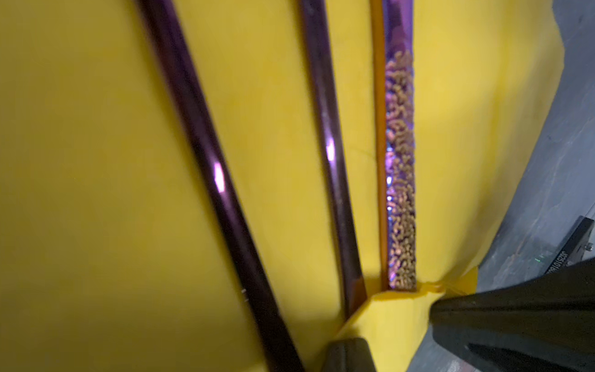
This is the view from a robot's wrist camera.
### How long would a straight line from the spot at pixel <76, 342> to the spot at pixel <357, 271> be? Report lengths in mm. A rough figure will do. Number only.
62

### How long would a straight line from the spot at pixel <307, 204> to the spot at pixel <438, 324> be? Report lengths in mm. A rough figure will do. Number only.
92

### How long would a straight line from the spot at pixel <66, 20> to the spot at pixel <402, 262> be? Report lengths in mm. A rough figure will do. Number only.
91

